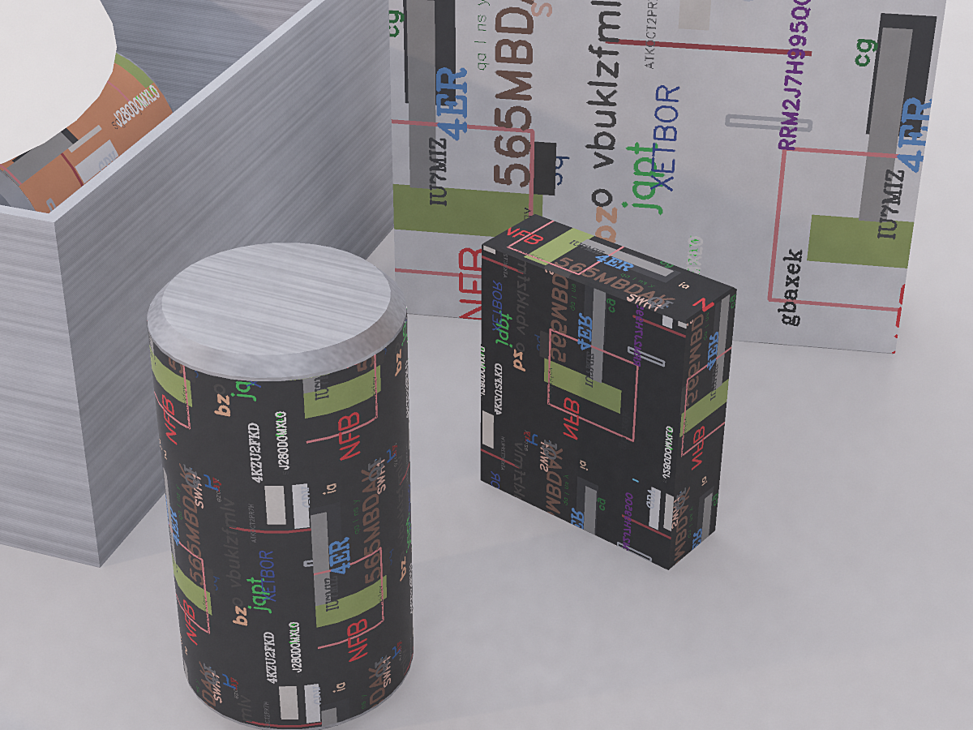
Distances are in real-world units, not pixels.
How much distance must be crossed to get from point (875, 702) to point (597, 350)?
12.9 centimetres

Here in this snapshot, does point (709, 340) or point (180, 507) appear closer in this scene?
point (180, 507)

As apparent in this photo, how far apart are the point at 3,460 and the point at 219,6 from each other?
0.265 metres

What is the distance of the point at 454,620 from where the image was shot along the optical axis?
54.3cm

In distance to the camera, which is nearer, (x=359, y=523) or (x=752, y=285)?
(x=359, y=523)

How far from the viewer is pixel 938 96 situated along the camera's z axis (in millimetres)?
881

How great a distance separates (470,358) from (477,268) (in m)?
0.036

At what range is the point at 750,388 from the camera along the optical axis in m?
0.654

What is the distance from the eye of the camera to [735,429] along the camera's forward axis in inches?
24.85

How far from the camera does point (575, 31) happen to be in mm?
627

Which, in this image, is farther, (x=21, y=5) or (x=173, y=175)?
(x=21, y=5)

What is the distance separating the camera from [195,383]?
17.43 inches

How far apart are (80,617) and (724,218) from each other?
0.269 m

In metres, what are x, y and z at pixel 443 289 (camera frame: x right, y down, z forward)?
(-0.016, -0.029, 0.689)

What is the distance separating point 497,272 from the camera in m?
0.557

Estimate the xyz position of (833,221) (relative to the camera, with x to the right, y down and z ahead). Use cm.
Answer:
(12.4, -5.1, 65.0)

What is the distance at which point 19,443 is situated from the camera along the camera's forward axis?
0.548 m

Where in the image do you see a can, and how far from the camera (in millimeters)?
[287,481], 452 millimeters
